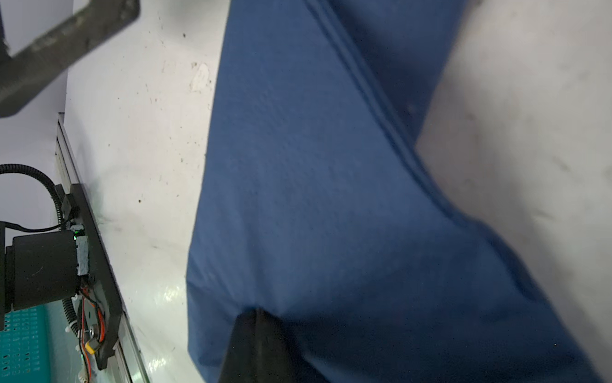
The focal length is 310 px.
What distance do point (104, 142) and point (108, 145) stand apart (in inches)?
0.59

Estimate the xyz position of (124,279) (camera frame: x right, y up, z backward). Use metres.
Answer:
(-0.140, -0.063, -0.226)

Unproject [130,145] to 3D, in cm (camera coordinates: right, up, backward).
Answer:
(-12.9, 3.1, -20.6)

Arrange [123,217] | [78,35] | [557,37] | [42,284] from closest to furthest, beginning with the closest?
[557,37]
[78,35]
[123,217]
[42,284]

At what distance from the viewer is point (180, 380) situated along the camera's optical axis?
165 mm

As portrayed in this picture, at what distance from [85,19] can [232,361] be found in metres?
0.096

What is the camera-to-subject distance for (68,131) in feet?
1.300

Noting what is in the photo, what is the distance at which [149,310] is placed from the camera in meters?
0.192

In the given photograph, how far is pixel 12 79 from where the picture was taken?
8.2 centimetres

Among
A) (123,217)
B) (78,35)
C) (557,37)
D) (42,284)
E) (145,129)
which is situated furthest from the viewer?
(42,284)

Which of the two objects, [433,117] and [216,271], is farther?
[216,271]

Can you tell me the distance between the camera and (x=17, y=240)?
0.244 m

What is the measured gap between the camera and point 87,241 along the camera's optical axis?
0.273 m

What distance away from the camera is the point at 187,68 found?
0.468 feet

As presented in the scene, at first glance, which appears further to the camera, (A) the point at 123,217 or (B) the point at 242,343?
(A) the point at 123,217

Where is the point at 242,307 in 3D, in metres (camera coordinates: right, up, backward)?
(-0.020, -0.032, -0.094)

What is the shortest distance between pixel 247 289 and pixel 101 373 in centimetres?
27.1

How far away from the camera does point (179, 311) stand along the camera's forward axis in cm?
16.3

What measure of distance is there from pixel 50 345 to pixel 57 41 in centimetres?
64.2

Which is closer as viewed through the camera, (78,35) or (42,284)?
(78,35)

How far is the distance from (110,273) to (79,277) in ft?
0.166

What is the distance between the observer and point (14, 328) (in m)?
0.502
